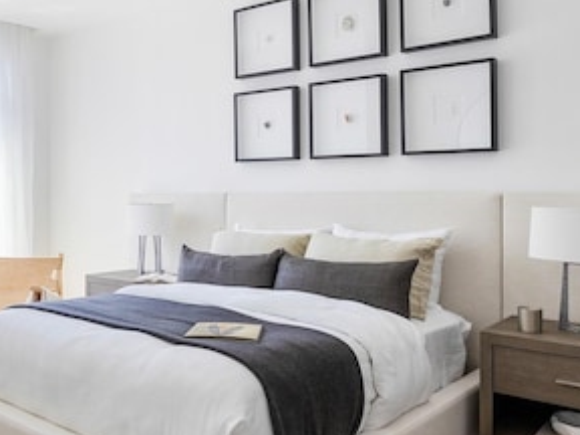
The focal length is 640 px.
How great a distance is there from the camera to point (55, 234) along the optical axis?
5.44 meters

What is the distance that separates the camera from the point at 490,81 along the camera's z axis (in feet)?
11.3

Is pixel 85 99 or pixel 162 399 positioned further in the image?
pixel 85 99

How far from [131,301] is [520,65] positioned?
2211 mm

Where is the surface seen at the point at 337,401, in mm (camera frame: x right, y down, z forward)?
(140, 610, 2215)

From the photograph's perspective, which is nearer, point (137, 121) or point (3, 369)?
point (3, 369)

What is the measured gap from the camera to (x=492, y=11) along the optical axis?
3.41 metres

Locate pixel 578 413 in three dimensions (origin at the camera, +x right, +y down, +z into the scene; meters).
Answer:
(1.16, 0.81, 2.99)

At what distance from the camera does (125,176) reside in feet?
16.2

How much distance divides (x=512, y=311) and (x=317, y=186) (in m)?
1.27

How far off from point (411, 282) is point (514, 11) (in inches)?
57.0

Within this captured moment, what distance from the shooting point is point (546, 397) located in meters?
2.84

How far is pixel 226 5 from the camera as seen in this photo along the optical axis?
14.1ft

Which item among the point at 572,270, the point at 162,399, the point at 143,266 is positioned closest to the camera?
the point at 162,399

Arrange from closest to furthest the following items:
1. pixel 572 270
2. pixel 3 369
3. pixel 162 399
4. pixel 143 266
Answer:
pixel 162 399 → pixel 3 369 → pixel 572 270 → pixel 143 266

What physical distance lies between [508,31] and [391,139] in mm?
780

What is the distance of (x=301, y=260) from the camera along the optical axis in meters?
3.32

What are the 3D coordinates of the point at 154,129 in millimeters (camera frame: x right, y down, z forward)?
(-1038, -668, 4731)

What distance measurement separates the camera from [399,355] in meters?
2.62

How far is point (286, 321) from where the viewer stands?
2.64 metres

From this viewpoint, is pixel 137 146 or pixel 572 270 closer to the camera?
pixel 572 270

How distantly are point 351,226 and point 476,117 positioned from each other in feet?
2.80

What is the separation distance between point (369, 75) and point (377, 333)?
174 cm
